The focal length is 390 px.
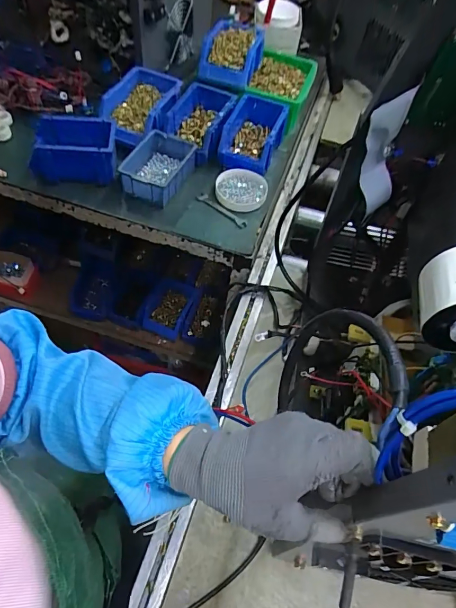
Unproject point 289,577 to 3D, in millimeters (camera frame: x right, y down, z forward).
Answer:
(80, 352, 442)

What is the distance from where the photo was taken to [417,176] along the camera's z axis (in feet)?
1.961

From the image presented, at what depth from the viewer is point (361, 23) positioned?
1199 mm

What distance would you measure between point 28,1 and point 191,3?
1.270ft

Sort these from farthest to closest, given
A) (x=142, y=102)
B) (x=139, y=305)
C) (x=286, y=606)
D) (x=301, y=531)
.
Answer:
(x=139, y=305) → (x=142, y=102) → (x=286, y=606) → (x=301, y=531)

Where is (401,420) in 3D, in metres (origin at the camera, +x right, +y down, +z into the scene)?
(0.096, 0.067, 0.212)

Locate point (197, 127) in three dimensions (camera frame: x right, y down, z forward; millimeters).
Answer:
(-69, -360, 956)

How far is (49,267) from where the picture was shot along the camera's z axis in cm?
125.5

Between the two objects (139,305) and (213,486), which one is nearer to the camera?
(213,486)

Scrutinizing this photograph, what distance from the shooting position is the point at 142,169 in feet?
2.848

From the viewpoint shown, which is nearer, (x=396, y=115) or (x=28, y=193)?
(x=396, y=115)

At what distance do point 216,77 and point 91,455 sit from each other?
91.8 cm

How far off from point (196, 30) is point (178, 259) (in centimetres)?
54.4

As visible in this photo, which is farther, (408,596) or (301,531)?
(408,596)

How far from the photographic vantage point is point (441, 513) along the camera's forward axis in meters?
0.189

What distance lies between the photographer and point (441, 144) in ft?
1.874

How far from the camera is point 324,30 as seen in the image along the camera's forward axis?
1278 millimetres

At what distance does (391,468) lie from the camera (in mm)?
229

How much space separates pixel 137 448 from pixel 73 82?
1.016 meters

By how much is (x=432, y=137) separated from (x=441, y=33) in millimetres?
125

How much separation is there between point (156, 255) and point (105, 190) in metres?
0.393

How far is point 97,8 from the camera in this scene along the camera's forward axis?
1.029m

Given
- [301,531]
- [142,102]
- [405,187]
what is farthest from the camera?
[142,102]
